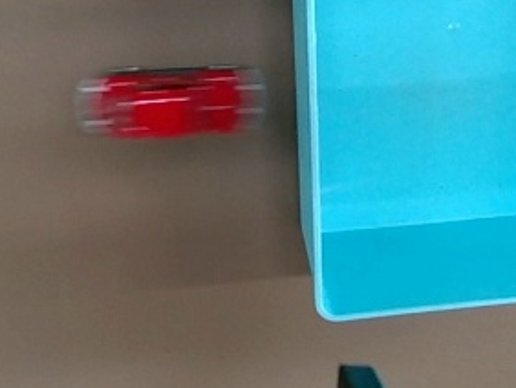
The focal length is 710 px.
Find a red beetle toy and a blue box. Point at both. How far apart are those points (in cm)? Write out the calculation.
Red beetle toy: at (169, 103), depth ~ 46.8 cm
Blue box: at (302, 50), depth ~ 43.8 cm
Gap in the image plane ~ 8.9 cm
Depth gap = 46.8 - 43.8 = 3.0 cm
Distance = sqrt(gap in the image plane**2 + depth gap**2) = sqrt(8.9**2 + 3.0**2) = 9.4 cm
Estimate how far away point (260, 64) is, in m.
0.501
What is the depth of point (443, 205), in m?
0.538
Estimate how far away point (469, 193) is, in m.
0.535
